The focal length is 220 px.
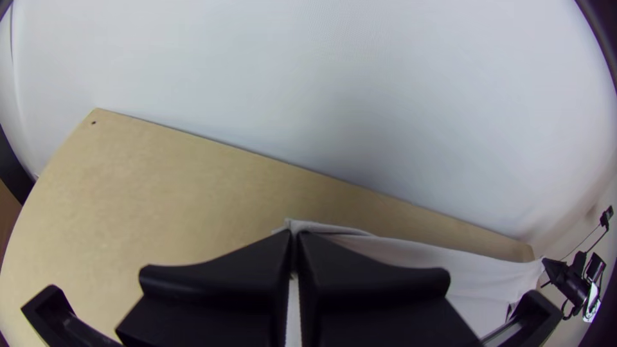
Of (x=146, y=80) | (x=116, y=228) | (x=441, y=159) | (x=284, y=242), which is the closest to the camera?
(x=284, y=242)

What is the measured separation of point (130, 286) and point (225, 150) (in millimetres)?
162

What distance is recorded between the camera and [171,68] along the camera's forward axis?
173 mm

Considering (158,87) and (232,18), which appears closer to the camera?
(232,18)

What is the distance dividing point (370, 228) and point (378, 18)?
0.204 meters

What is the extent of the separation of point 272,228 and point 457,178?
273 millimetres

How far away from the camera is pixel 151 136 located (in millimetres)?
202

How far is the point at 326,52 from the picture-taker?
0.533ft

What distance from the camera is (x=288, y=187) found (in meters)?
0.223

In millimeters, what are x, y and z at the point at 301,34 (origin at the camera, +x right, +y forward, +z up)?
(6, 152, 114)

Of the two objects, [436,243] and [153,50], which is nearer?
[153,50]

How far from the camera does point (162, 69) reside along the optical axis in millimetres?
173

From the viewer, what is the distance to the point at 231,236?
0.173 meters

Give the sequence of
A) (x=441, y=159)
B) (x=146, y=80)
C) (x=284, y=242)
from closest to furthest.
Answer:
1. (x=284, y=242)
2. (x=146, y=80)
3. (x=441, y=159)

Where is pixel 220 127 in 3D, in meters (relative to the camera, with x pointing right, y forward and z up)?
(-0.081, 0.229, 0.053)

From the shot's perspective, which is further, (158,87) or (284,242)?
(158,87)

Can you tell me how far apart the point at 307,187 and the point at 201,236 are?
117mm

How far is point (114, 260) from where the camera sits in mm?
121

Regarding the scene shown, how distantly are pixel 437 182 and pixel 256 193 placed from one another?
9.89 inches

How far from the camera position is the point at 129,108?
206 mm

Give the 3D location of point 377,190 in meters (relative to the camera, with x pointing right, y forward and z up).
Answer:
(0.115, 0.293, -0.020)

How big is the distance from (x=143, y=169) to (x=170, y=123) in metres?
0.072

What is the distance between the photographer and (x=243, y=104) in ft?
0.678
